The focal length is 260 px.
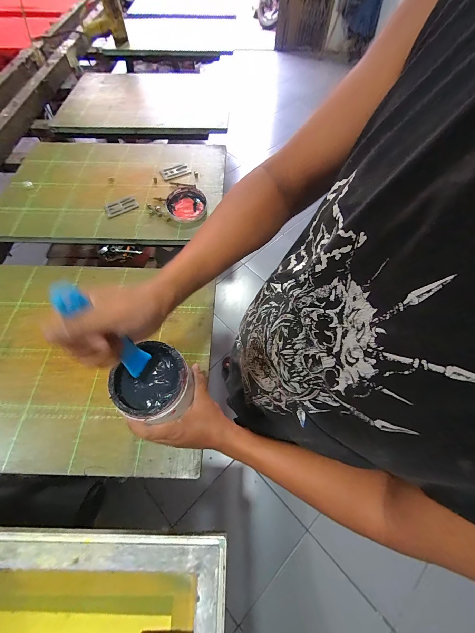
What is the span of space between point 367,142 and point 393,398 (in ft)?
0.673

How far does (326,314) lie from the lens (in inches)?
10.47

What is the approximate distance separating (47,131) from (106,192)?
45.0cm

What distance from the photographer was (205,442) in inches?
14.90

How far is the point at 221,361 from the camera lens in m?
1.448

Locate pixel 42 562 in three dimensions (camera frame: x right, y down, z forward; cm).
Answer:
(-24.3, 30.7, 32.5)

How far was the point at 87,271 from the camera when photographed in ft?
1.885

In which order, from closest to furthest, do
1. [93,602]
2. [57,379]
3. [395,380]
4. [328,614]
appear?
[395,380] → [93,602] → [57,379] → [328,614]

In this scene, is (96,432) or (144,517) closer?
(96,432)

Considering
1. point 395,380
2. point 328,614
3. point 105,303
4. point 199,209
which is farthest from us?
point 328,614

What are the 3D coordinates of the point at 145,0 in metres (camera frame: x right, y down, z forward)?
(-0.583, -2.008, 1.656)

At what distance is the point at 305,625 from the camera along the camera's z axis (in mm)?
1020

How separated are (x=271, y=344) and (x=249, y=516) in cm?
117.1

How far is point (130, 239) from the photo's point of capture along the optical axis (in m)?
0.627

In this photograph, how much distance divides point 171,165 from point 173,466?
0.763 metres

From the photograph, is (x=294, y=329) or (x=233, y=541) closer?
(x=294, y=329)

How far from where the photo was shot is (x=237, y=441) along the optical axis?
37.9 cm

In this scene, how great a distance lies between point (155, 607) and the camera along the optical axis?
1.084ft

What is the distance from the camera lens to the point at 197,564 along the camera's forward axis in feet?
1.067

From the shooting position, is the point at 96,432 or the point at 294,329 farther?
the point at 96,432

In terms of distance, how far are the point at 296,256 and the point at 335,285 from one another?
101 millimetres

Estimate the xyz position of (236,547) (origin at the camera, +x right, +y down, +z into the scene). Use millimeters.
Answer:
(-5, 931, 1050)

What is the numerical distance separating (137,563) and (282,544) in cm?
103.9
